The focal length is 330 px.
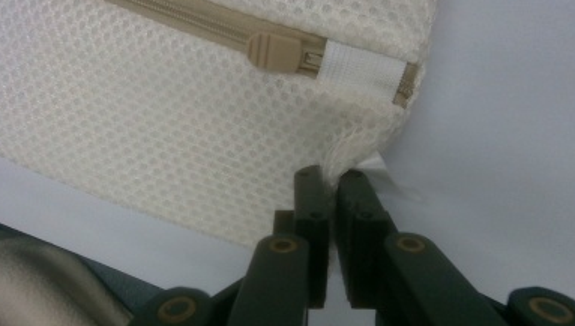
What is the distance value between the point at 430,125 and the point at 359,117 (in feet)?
0.120

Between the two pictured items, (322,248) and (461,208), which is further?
(461,208)

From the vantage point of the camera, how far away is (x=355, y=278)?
7.5 cm

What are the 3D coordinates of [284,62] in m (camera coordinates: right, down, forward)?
(-0.001, -0.037, 0.120)

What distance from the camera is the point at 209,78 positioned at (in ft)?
0.359

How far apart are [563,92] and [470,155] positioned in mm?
34

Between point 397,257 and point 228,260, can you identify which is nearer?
point 397,257

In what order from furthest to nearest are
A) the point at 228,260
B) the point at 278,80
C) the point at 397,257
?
the point at 228,260
the point at 278,80
the point at 397,257

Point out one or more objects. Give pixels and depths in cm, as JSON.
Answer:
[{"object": "zipper", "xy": [279, 51], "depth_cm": 11.9}]

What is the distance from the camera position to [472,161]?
0.117m

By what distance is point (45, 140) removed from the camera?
0.503 ft

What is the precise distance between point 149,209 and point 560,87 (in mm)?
168

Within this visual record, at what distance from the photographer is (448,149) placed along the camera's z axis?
4.64 inches

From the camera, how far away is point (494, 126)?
11.3 cm

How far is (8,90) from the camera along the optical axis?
151 mm

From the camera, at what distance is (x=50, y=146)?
6.06 inches

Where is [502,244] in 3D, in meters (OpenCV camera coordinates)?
(0.083, 0.031, 0.122)

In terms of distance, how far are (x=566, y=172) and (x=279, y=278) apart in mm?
114
